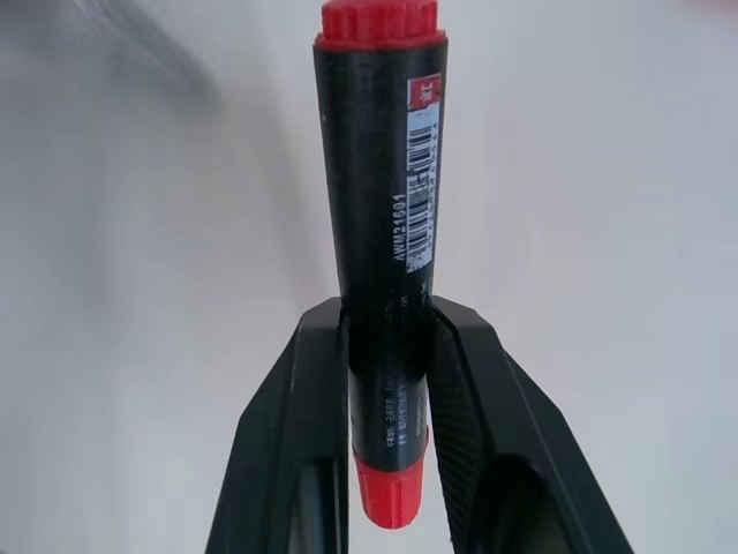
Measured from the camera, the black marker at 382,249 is 7.2 centimeters away.
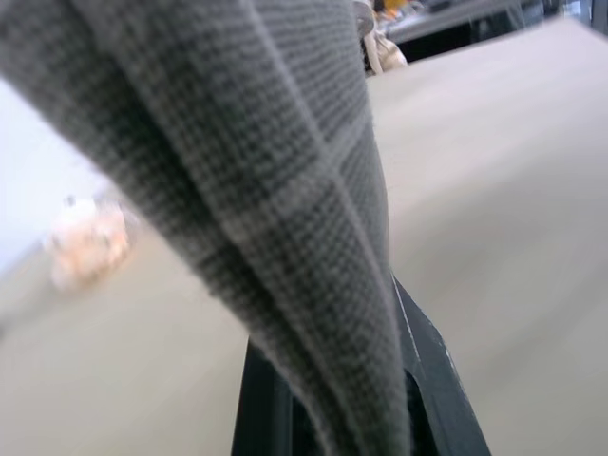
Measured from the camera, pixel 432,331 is 6.9 centimeters away.
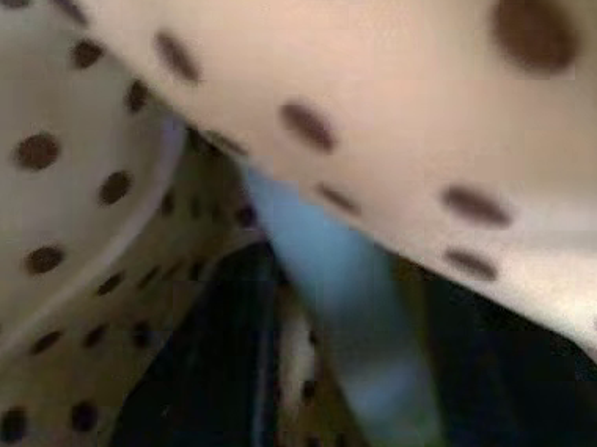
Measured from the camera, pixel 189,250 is 8.0 centimeters away.
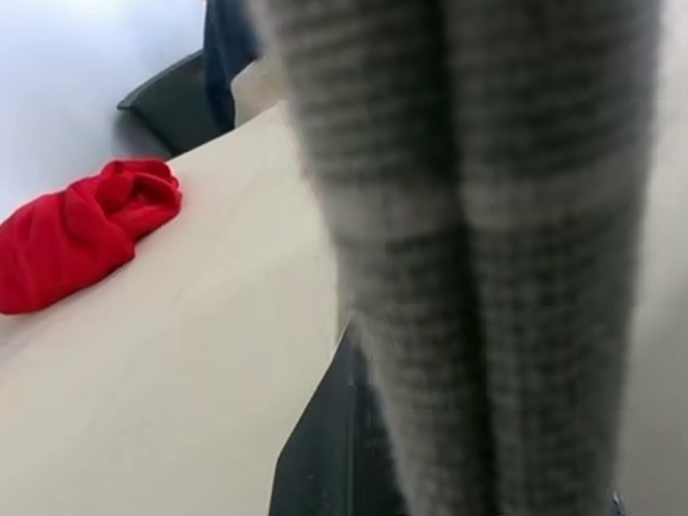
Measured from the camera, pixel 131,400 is 30.3 centimeters away.
